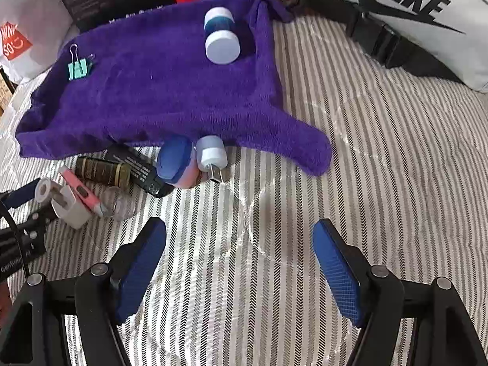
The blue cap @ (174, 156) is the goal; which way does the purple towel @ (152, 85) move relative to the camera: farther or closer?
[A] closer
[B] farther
A
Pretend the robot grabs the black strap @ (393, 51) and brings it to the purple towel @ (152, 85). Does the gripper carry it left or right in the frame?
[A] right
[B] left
B
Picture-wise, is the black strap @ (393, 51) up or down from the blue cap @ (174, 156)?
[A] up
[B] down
A
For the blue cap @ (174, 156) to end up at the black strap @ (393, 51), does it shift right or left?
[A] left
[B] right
B
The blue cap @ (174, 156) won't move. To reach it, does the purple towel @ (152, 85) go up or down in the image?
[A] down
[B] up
A
